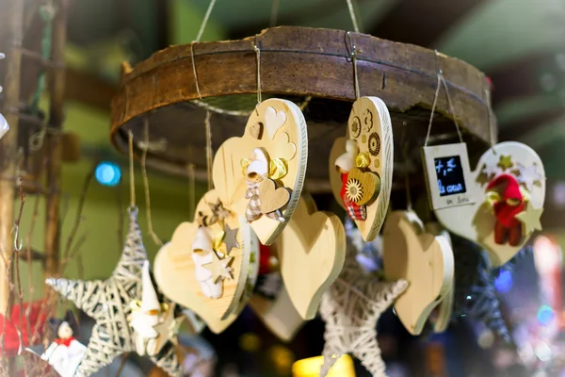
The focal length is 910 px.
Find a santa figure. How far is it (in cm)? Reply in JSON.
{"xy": [146, 317], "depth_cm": 94.5}
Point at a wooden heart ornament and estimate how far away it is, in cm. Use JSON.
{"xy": [264, 165], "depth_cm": 82.5}
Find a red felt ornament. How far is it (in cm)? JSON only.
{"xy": [506, 208], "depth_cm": 96.9}
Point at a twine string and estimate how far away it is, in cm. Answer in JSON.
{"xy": [147, 186], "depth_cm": 107.2}
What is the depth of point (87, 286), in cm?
96.0
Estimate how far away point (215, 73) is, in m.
0.869
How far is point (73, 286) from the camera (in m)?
0.952
